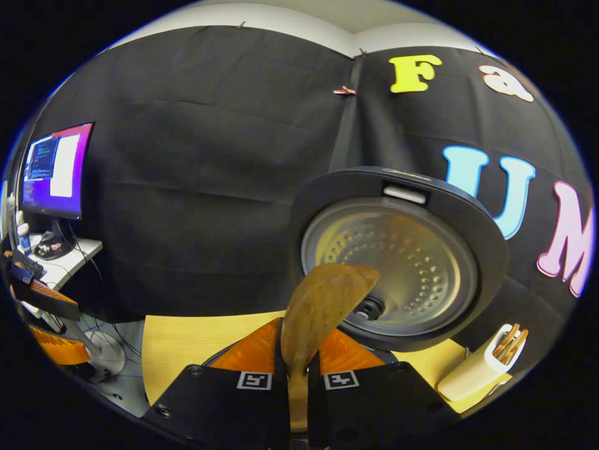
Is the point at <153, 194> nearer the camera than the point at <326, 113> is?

Yes

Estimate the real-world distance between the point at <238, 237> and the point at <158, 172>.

19.5 inches

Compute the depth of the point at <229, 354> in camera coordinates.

3.0 inches

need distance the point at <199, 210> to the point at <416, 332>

33.4 inches

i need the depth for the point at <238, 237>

35.2 inches

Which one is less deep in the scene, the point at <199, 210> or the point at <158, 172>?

The point at <158, 172>

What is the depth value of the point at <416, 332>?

7.3 inches

